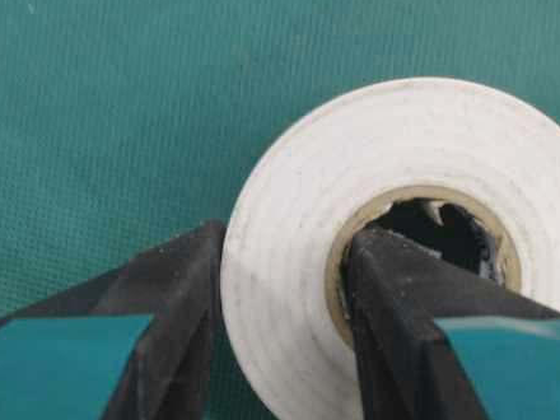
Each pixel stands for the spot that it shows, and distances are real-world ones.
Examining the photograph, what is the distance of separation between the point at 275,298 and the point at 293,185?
0.064ft

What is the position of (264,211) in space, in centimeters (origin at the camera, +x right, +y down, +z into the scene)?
(-0.3, 0.0, 13.6)

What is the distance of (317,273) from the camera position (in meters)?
0.14

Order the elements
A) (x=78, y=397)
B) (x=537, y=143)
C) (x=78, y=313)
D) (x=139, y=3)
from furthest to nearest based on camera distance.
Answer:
1. (x=139, y=3)
2. (x=537, y=143)
3. (x=78, y=313)
4. (x=78, y=397)

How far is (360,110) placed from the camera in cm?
13.3

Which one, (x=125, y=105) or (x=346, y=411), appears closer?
(x=346, y=411)

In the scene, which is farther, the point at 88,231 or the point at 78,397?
the point at 88,231

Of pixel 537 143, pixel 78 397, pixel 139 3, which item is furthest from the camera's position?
pixel 139 3

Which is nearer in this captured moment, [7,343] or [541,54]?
[7,343]

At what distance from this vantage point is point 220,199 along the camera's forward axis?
171 mm

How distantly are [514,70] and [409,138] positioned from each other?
0.164 ft

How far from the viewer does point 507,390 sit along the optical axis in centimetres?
8.2

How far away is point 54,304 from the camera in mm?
109

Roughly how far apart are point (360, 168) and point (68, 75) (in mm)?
72

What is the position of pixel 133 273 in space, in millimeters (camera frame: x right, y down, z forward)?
(-23, 10, 124)

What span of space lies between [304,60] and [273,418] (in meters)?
0.08

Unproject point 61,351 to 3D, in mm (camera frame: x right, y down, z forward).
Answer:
(-25, 16, 93)

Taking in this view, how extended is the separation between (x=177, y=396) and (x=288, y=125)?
0.225 ft

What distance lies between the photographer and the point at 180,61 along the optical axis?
0.561 ft

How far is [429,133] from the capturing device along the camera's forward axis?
0.13 meters

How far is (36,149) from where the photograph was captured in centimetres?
17.1

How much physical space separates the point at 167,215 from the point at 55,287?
1.12 inches

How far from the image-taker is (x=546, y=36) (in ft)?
0.56
